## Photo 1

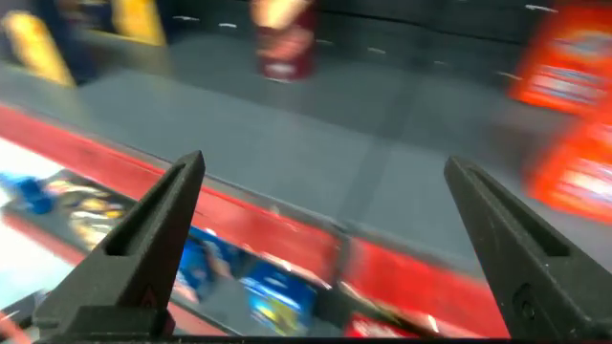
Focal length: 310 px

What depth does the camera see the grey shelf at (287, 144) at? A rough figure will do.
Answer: 319 mm.
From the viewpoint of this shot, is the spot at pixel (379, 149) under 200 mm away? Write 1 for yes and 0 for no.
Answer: 0
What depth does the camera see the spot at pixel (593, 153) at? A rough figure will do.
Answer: 232 mm.
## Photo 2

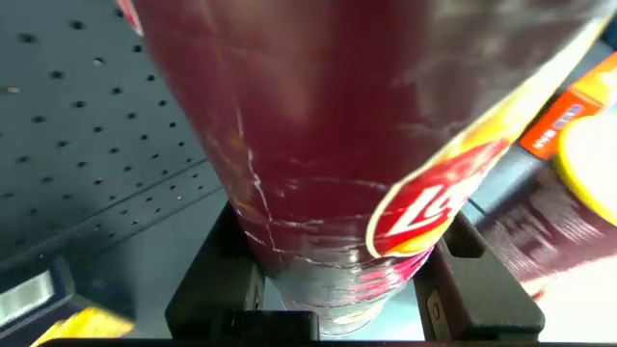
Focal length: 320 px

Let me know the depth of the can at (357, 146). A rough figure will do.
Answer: 41 mm.
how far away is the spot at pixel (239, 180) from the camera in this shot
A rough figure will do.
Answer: 54 mm.
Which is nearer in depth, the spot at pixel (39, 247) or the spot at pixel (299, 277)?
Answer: The spot at pixel (299, 277).
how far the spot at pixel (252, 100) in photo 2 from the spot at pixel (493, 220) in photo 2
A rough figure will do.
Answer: 218 mm.
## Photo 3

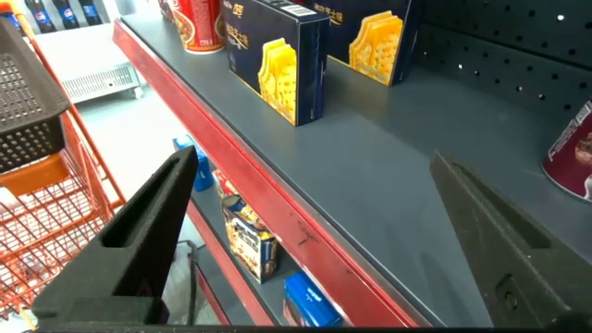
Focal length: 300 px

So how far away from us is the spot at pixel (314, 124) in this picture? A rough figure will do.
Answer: 340 mm.
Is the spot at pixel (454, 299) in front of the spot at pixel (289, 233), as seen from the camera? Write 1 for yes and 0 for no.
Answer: 1
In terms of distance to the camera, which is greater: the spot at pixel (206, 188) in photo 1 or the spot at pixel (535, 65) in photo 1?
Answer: The spot at pixel (535, 65) in photo 1.
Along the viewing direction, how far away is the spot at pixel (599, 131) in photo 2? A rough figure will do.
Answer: 161 mm.
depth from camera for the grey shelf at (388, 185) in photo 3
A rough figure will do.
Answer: 271 mm.
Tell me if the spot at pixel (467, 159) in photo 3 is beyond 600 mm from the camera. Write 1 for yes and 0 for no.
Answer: 0
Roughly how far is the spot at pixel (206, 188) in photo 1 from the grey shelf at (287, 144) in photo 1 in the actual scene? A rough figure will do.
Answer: 90 mm.
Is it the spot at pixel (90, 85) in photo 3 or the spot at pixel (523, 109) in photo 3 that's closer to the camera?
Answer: The spot at pixel (523, 109) in photo 3.
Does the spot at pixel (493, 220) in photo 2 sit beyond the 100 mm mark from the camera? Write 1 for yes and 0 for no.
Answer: 1
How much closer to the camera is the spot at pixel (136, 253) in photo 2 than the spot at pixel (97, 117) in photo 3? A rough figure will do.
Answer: 1280 mm.
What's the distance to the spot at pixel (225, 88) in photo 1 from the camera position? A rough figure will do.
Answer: 399 mm.
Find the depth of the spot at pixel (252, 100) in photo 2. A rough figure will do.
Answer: 39 mm.
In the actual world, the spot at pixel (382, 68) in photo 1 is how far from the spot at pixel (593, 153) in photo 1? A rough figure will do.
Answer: 274 mm.
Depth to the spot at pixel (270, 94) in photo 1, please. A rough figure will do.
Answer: 390 mm.
